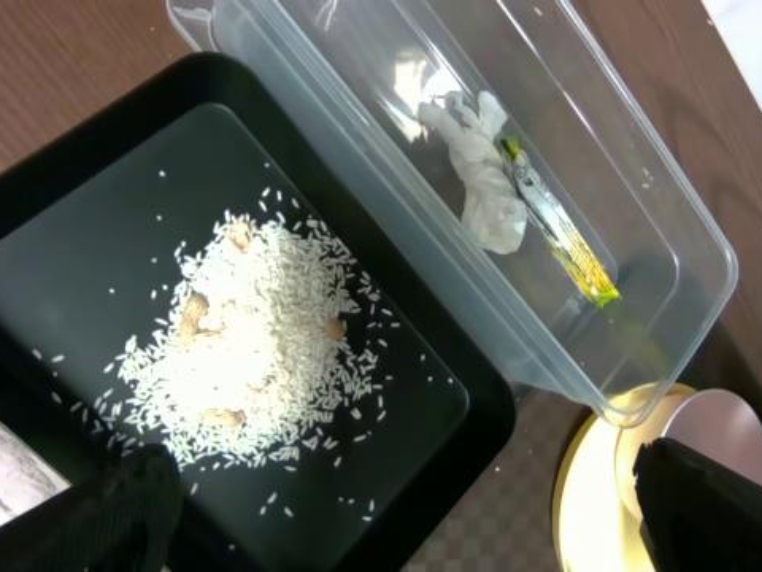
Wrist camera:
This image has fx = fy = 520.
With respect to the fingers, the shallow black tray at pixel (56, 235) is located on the left.
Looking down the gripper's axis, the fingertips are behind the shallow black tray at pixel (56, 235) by 0.17 metres.
